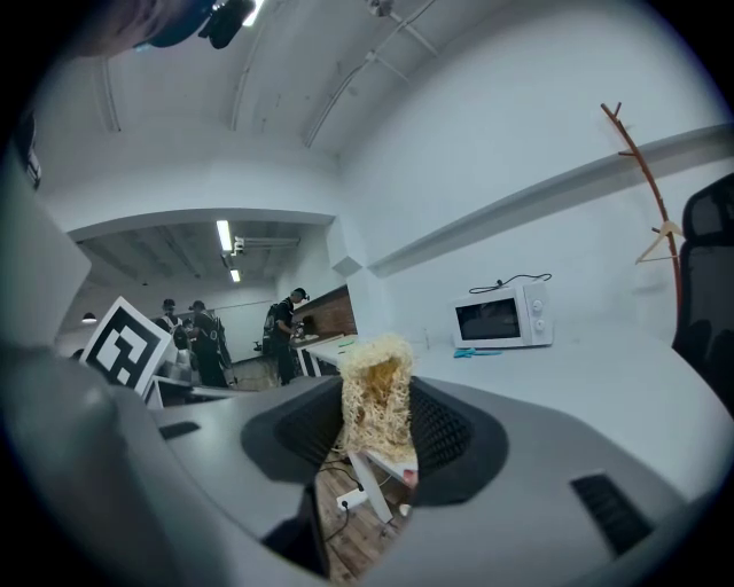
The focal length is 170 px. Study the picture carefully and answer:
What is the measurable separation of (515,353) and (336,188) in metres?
2.243

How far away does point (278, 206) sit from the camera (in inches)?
56.61

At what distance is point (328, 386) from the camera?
0.303ft

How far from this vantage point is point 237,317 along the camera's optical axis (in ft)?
14.902

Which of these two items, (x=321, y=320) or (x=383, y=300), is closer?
(x=383, y=300)

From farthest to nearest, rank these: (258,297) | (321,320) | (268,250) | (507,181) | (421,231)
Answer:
(258,297)
(268,250)
(321,320)
(421,231)
(507,181)

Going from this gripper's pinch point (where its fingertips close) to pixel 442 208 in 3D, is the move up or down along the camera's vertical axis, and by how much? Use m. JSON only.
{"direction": "up", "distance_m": 0.636}

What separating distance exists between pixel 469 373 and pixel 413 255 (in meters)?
1.147

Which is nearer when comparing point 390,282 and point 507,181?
point 507,181

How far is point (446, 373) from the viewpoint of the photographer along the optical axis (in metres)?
0.599

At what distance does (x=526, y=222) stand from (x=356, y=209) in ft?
5.161

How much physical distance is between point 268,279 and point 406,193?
5.486 meters

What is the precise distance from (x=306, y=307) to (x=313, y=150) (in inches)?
120.54

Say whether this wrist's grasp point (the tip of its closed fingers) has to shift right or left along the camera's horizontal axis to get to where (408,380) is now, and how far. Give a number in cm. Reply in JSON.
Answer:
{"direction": "right", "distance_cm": 2.9}

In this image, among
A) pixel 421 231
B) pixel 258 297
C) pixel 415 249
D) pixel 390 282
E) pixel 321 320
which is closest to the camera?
pixel 421 231

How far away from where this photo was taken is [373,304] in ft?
5.830

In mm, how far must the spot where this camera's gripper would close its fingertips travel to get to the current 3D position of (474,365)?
667

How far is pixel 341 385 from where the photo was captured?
99mm

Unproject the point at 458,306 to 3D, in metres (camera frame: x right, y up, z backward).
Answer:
(0.399, -0.067, -0.757)

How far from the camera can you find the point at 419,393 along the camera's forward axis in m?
0.089

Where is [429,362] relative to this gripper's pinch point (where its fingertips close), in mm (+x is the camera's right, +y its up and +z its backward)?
(270, -273, -640)

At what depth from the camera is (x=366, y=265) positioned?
1809 millimetres

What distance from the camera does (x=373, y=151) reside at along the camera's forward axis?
4.859 ft

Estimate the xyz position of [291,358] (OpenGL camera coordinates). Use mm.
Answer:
(-1215, -997, -2383)

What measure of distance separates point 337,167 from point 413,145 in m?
1.205

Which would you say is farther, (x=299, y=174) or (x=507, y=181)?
(x=299, y=174)

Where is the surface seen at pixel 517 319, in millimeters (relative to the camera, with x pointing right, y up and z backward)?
(567, -106, -556)
